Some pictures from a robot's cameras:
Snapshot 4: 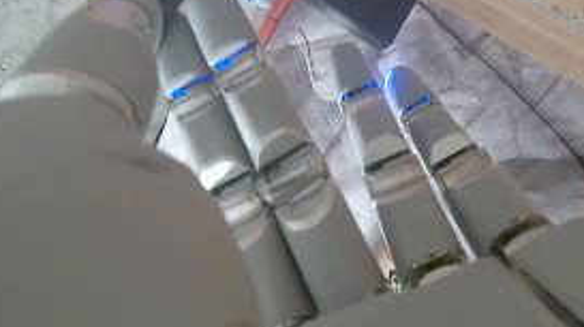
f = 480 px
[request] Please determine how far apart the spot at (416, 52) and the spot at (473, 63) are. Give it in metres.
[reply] 0.096
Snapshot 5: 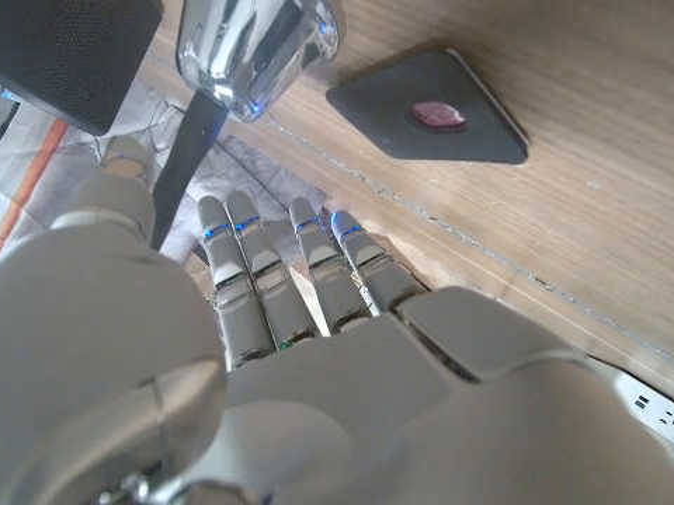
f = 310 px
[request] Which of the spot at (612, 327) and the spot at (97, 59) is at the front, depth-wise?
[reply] spot at (97, 59)
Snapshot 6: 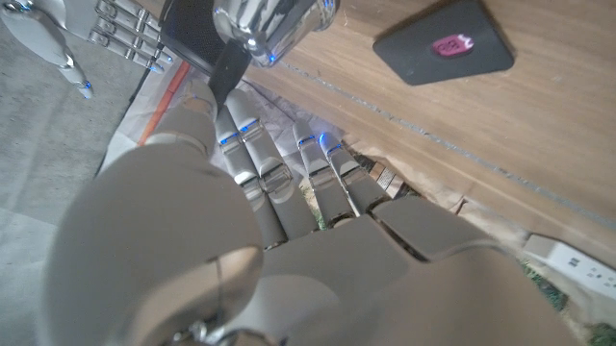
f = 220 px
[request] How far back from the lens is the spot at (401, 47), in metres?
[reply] 0.189
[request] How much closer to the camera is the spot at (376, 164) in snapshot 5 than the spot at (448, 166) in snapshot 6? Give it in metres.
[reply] 0.144
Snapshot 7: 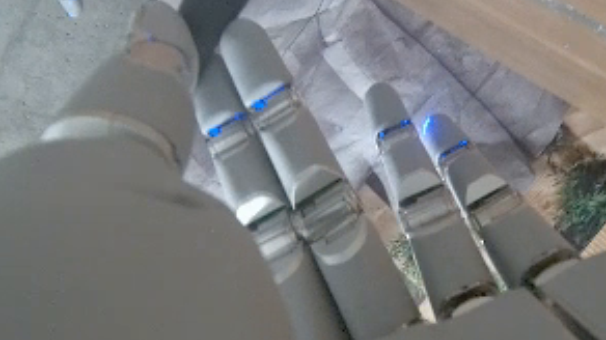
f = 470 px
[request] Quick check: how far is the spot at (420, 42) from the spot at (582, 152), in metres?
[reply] 0.275
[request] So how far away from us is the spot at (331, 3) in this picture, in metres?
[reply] 0.778
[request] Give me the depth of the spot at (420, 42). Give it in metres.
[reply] 0.686
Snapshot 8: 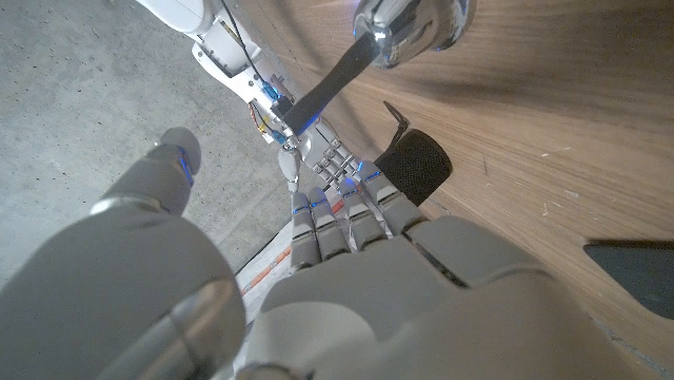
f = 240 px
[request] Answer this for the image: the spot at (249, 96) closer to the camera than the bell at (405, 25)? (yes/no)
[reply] no
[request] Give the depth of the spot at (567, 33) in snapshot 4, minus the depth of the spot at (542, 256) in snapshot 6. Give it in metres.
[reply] -0.092
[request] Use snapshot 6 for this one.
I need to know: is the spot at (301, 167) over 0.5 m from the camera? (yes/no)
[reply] yes
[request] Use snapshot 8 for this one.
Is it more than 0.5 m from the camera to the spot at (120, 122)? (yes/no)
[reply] yes
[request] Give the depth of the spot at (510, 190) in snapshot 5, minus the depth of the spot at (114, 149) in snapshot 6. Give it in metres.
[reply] -0.629
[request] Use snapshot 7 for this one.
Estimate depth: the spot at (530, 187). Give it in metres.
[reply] 0.555
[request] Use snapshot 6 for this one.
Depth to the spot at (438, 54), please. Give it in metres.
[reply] 0.175
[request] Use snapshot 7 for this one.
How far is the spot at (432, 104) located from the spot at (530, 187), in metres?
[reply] 0.184
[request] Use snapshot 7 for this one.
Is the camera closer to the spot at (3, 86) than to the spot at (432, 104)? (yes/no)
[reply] no
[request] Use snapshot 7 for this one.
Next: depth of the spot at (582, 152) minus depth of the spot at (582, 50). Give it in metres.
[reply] 0.156
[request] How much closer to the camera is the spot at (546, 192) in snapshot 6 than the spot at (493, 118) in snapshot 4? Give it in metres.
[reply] 0.357
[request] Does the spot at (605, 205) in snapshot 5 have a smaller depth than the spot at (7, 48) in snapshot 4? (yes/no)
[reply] yes
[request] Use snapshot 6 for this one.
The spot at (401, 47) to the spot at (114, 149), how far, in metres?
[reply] 1.022
